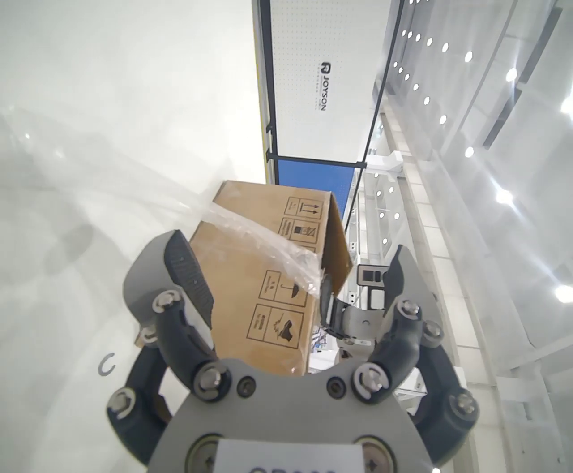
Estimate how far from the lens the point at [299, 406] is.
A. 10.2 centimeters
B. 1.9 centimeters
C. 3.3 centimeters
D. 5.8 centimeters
D. 5.8 centimeters
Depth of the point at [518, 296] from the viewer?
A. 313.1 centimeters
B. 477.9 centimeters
B. 477.9 centimeters
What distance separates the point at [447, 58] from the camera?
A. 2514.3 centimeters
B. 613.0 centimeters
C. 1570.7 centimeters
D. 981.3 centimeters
B. 613.0 centimeters
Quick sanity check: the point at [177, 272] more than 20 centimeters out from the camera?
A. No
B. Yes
A. No
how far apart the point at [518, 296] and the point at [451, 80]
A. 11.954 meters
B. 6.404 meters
B. 6.404 meters
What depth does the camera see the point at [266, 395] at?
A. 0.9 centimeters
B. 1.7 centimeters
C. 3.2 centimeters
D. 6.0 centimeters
D. 6.0 centimeters
